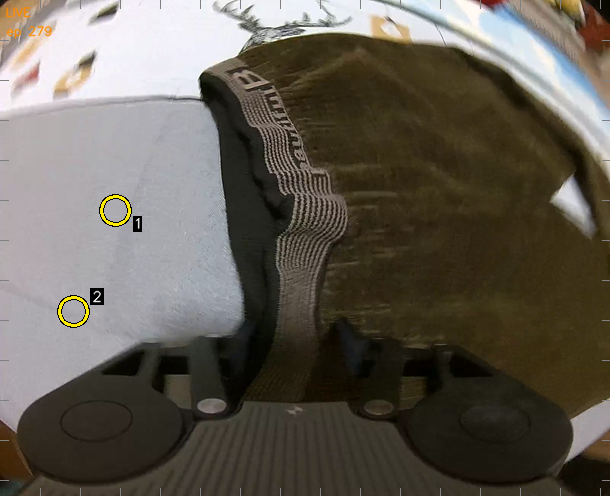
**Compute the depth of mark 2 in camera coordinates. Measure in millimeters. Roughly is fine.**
174 mm

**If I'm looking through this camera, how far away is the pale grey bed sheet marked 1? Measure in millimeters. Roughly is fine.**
201 mm

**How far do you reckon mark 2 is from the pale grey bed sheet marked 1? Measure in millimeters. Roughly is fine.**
93 mm

